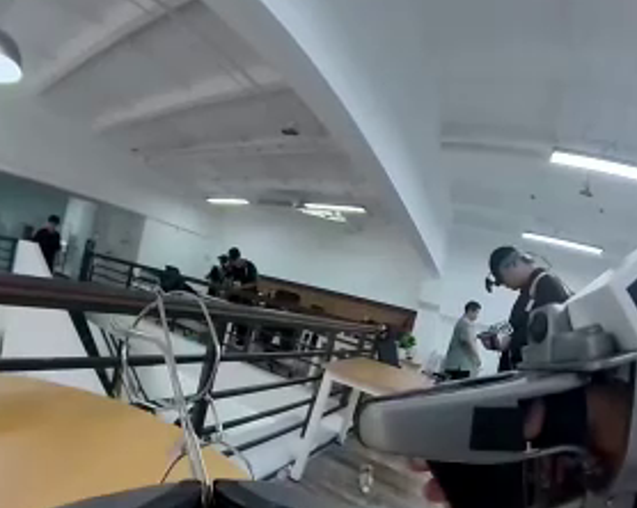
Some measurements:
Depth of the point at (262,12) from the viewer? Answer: about 1261 millimeters
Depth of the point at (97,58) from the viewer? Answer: about 3708 millimeters
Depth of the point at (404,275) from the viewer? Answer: about 6572 millimeters
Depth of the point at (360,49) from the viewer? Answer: about 2124 millimeters
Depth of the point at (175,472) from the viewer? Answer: about 478 millimeters
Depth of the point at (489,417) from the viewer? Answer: about 154 millimeters
